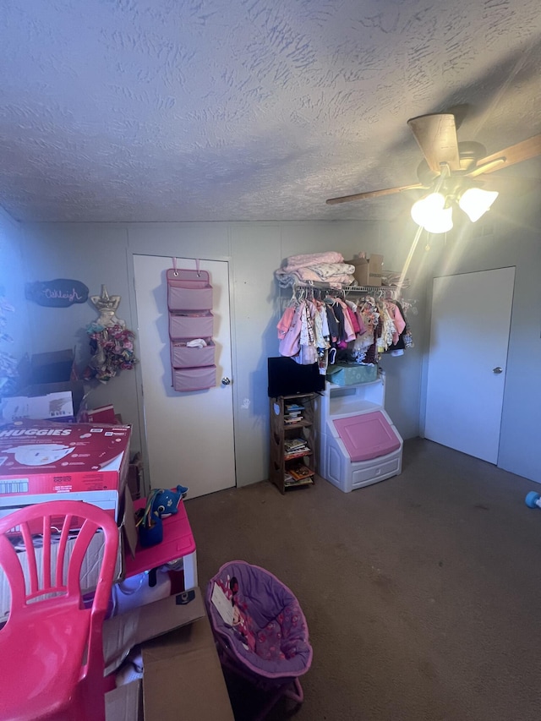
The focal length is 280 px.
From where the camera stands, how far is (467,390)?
3.14 meters

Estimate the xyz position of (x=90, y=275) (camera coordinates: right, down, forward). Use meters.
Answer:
(-1.31, -0.62, 2.06)

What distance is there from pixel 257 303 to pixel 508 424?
8.95 feet

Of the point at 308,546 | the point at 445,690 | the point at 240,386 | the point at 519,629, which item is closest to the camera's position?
the point at 445,690

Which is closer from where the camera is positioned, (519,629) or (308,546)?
(519,629)

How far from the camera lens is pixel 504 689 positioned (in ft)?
3.92

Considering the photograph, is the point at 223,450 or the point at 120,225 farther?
the point at 223,450

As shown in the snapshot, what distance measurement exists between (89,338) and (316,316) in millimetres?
1741

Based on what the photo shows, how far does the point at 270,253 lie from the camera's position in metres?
2.57

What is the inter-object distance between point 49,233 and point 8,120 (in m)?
1.09

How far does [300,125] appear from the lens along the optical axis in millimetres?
1217

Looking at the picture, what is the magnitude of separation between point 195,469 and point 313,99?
258cm

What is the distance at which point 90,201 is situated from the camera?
174 cm

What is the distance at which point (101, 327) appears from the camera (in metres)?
2.04

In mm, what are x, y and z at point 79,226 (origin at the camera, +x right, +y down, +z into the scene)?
(-1360, -955, 2020)

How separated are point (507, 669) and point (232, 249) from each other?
295cm

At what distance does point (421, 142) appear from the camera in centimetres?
116

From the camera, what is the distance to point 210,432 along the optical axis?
2.55m

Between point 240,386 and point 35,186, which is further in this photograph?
point 240,386

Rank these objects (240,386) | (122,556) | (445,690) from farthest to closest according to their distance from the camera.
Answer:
(240,386) → (445,690) → (122,556)

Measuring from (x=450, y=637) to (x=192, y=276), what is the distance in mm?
2702

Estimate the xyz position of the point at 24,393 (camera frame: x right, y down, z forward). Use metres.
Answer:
(-1.33, 0.18, 1.54)

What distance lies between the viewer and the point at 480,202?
4.47 feet
